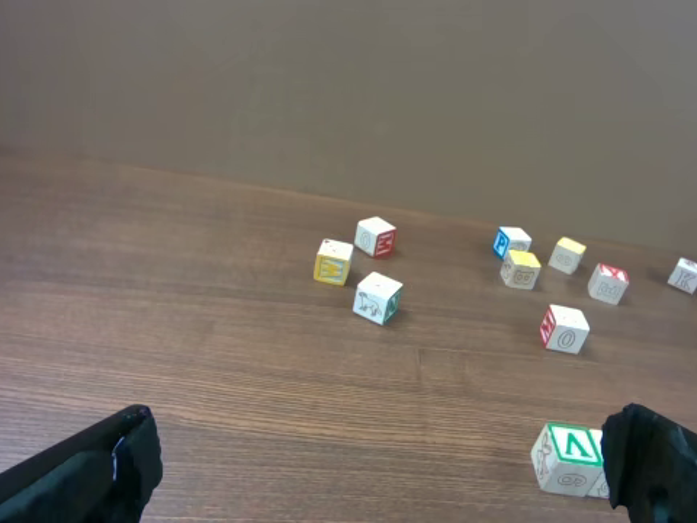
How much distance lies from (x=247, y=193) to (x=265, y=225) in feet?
0.28

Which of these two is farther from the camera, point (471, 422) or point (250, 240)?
point (250, 240)

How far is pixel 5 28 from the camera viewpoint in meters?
0.56

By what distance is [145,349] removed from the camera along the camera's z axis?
0.34 meters

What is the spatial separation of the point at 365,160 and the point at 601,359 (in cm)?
36.0

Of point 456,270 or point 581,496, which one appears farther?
point 456,270

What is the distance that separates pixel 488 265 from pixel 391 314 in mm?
172

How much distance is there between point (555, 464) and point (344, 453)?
127 millimetres

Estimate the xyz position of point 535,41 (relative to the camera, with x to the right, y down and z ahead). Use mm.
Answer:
(214, -253, 522)

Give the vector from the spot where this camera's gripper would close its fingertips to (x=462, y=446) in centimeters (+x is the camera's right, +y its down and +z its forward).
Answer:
(6.7, 8.8, 20.8)

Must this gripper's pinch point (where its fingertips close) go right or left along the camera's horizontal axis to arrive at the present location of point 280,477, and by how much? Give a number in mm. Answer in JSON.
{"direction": "left", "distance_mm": 45}

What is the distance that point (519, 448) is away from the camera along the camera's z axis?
0.31m

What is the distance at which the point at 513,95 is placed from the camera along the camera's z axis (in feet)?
1.81

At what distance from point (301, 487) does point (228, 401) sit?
0.08 meters

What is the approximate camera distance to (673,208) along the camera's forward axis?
2.014 ft

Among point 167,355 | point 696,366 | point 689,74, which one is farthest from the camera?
point 689,74

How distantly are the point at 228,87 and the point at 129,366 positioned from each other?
367 mm

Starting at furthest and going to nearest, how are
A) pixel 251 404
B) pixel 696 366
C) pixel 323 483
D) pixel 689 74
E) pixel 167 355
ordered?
1. pixel 689 74
2. pixel 696 366
3. pixel 167 355
4. pixel 251 404
5. pixel 323 483

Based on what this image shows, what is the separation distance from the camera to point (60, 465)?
7.3 cm

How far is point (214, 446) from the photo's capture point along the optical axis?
0.923 ft

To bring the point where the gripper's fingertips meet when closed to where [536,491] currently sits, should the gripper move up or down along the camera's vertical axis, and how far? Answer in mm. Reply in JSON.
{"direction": "down", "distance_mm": 108}

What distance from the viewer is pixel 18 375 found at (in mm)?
310

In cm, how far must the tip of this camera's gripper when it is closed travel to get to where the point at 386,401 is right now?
24.3

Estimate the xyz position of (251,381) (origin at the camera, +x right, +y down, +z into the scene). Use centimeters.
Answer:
(-6.5, 8.2, 32.9)

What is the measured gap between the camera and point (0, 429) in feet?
0.91

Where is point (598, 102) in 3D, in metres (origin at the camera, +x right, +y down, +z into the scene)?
(0.308, -0.196, 0.551)

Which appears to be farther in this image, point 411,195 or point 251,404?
point 411,195
